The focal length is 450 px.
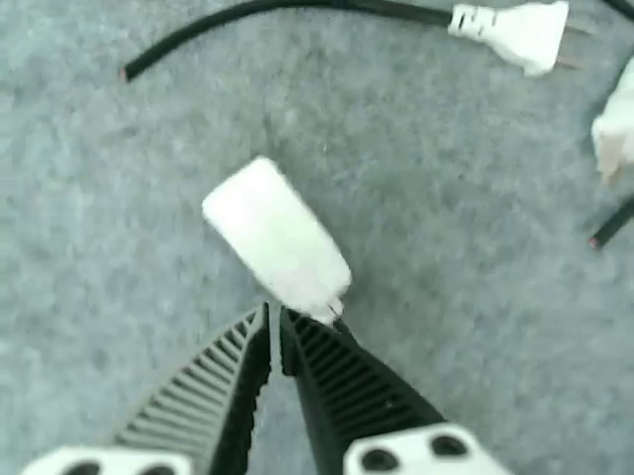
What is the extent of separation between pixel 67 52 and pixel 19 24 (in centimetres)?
2.0

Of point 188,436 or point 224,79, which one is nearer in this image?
point 188,436

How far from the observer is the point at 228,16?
155mm

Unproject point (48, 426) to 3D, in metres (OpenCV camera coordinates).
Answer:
(-0.094, 0.066, 0.157)

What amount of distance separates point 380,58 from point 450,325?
10.4cm

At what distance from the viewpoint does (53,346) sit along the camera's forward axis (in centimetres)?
15.7

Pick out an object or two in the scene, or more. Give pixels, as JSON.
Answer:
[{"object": "white block", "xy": [277, 241]}]

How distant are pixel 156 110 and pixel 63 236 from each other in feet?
0.180

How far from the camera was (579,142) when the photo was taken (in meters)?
0.175

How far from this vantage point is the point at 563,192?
0.571ft

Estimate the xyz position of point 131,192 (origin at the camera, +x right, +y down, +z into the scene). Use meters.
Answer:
(-0.065, -0.016, 0.159)

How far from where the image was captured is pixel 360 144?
167 millimetres

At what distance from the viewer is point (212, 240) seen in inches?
6.37

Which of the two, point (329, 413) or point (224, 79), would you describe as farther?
point (224, 79)

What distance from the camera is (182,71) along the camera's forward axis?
0.161 m

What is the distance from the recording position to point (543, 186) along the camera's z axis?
17.3 cm

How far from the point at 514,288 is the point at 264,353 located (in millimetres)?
105
